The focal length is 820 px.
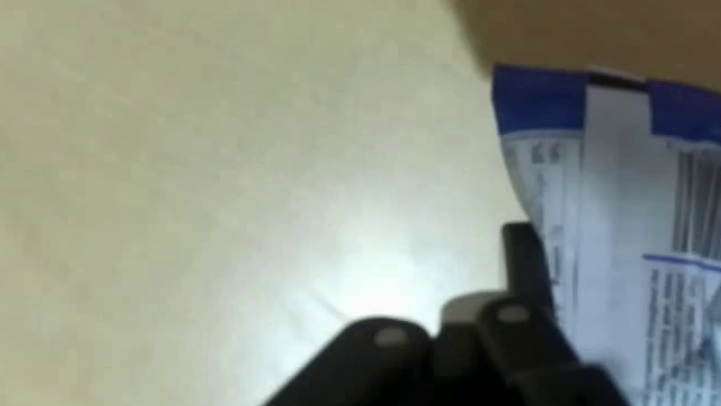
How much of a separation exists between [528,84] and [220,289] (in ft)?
0.395

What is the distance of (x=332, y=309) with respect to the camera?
0.782 feet

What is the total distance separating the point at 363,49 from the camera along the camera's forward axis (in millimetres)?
217

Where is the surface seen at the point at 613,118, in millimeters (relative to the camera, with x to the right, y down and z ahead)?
(48, -16, 151)

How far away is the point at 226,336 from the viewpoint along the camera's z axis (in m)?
0.246

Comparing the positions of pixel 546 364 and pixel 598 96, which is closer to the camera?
pixel 546 364

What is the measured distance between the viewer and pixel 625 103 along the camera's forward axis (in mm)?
151

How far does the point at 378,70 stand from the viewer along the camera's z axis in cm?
21.8

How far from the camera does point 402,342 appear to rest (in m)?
0.118

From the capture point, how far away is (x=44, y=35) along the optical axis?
23.0 cm

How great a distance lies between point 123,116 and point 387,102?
0.071 meters

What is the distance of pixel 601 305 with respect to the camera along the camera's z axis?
6.01 inches

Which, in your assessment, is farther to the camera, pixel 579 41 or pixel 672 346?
pixel 579 41

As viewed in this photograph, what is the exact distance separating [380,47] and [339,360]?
0.119 m

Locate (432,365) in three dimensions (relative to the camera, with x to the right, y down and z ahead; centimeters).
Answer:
(1.1, 2.4, 12.1)

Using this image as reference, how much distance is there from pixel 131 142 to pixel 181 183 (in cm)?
1.7

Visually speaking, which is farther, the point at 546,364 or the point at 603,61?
the point at 603,61

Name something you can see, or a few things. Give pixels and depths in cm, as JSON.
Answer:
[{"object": "blue-and-white packet", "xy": [654, 254], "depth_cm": 15.0}]
